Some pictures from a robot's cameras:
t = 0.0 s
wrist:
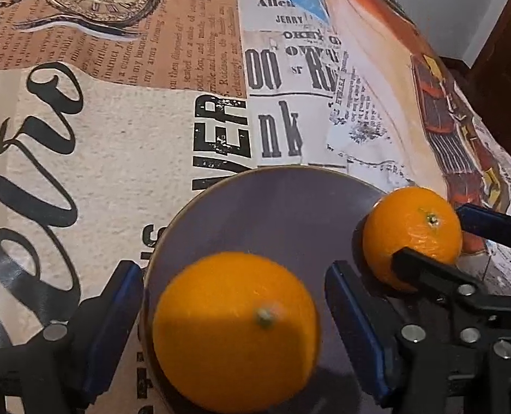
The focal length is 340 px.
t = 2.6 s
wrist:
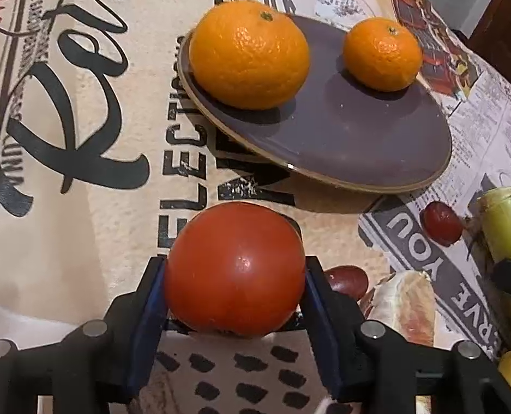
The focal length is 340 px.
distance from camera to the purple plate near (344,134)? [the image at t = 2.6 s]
Approx. 201 mm

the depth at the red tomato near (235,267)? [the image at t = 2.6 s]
Approx. 96 mm

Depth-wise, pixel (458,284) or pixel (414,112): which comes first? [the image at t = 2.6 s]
Pixel (458,284)

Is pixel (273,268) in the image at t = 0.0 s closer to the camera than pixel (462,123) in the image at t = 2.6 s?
Yes

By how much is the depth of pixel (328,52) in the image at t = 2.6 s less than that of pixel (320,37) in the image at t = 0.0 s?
69 mm

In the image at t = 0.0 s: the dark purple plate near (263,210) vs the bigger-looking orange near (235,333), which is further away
The dark purple plate

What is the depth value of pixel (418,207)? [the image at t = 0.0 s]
Approx. 176 mm

